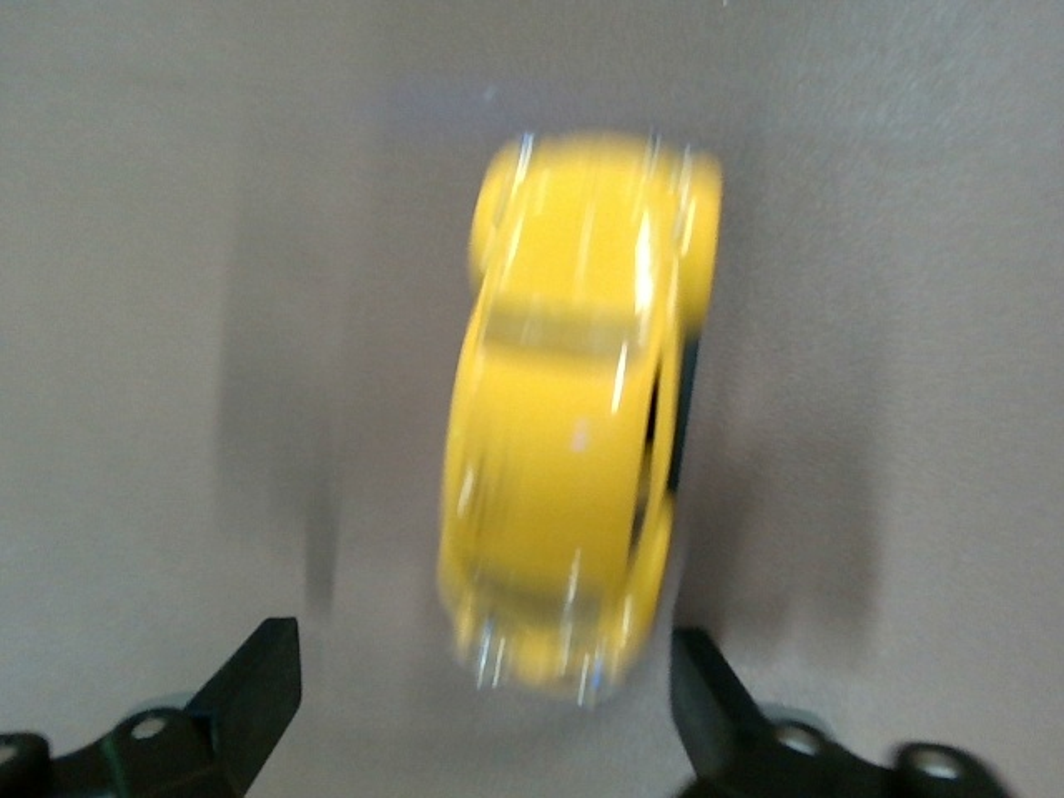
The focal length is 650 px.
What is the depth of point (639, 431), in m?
0.11
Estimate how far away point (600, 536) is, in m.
0.11
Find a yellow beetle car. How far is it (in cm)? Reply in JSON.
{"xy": [592, 240], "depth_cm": 10.7}
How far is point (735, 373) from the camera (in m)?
0.13
